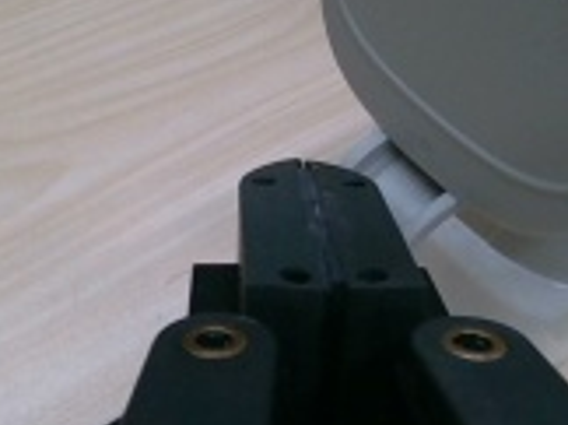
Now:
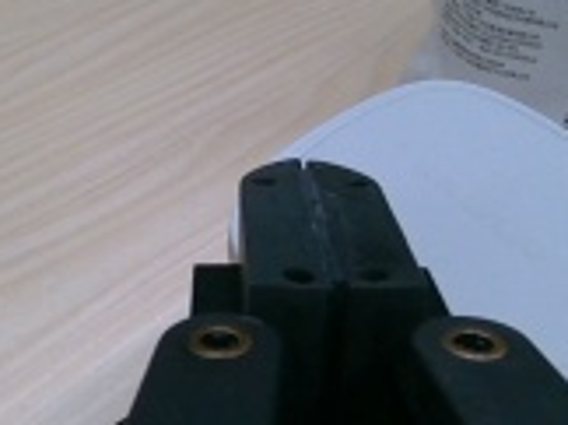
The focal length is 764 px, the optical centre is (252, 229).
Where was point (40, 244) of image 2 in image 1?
[152, 81]
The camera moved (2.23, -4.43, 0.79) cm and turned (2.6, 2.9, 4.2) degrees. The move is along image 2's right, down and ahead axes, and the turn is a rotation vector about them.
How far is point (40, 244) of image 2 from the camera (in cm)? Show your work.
Same point in image 1: (152, 81)
Lens distortion: small
Corrected for the turn = (152, 81) rotated by (-2.6, -2.9, -4.2) degrees = (104, 125)
Disparity in y = 125 - 244 = -119 px
Pixels from centre = 125 - 229 = -104 px
Depth = (focal length · move down - pixels from centre · move ahead) / disparity = (764 · (-4.43) - (-104) · 0.79) / (-119) = (-3384.52 - (-82.16)) / (-119) = -3302.36 / (-119) = 27.8 cm
